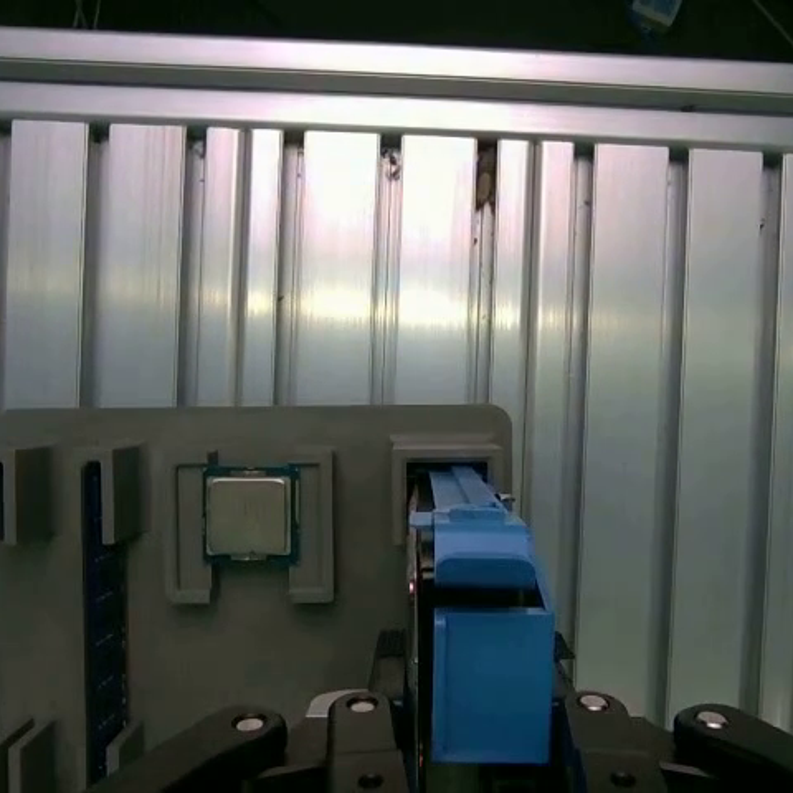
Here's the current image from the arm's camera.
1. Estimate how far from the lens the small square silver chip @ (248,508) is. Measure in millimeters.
~249 mm
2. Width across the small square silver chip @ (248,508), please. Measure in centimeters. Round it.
~3 cm
